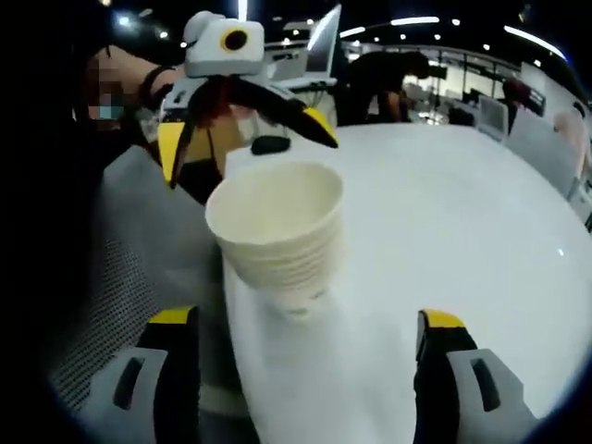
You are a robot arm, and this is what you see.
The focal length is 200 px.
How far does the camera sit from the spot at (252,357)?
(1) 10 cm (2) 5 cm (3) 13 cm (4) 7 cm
3
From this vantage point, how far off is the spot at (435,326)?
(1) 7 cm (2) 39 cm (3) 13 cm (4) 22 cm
1
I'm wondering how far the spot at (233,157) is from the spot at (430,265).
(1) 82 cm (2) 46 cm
2
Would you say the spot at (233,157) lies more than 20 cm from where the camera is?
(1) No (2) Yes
2
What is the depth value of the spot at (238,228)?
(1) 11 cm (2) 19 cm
1
